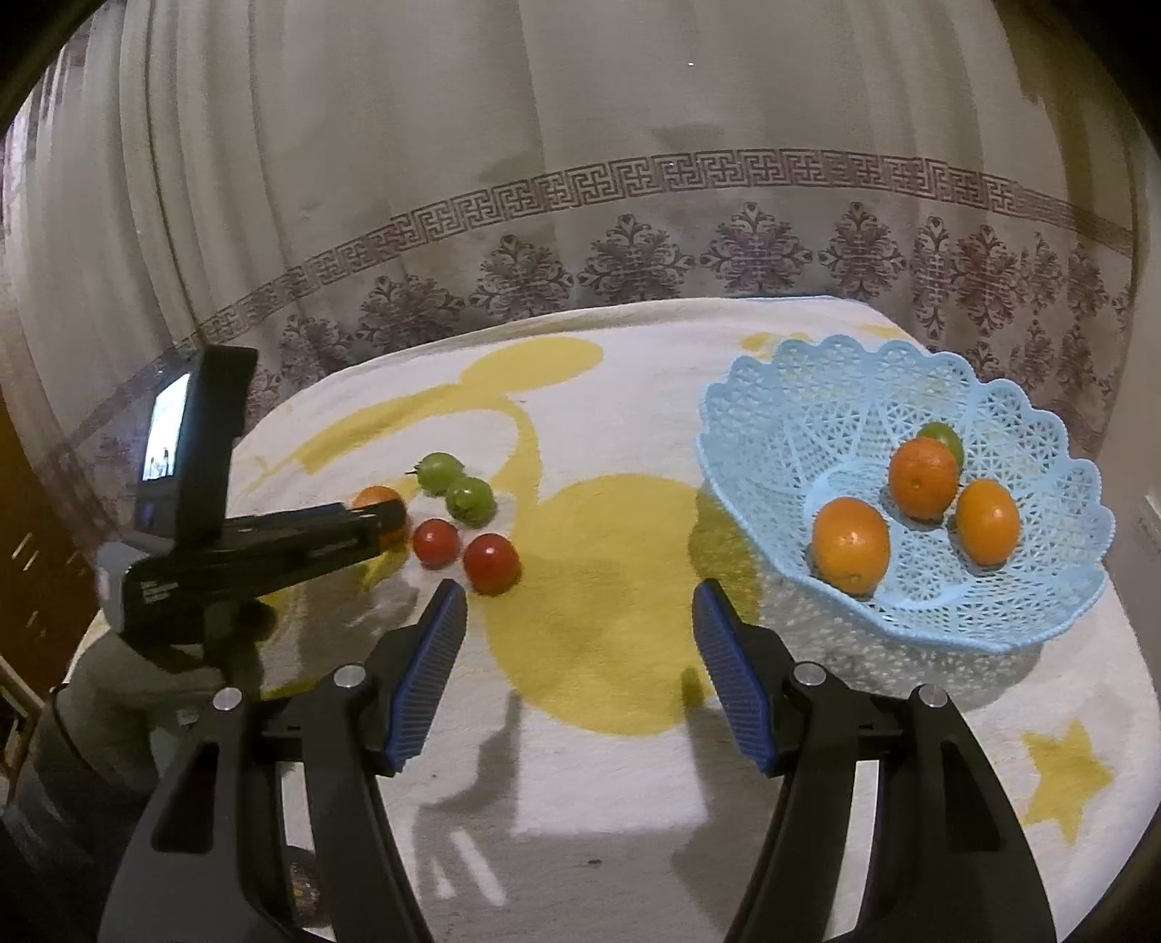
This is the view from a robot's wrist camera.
The physical width of the green fruit at (469, 499) comes out to 3.1 centimeters.
Comparing the red tomato at (490, 558) with the green fruit at (469, 499), the nearer to the camera is the red tomato.
